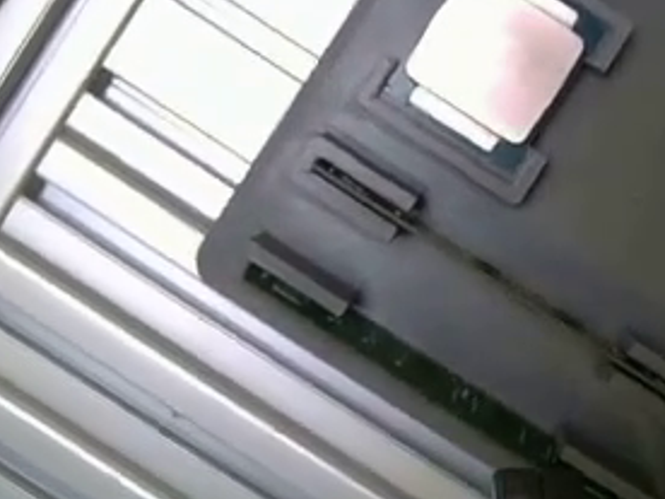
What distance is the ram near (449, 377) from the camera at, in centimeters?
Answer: 29.1 centimeters
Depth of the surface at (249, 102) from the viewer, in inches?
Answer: 11.9 inches
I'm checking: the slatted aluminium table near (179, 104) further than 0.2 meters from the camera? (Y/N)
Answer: Y
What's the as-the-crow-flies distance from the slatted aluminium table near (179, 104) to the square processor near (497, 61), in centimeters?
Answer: 10.2 centimeters
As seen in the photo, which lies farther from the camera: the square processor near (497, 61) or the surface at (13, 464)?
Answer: the surface at (13, 464)
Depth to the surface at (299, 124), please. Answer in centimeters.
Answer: 29.6 centimeters
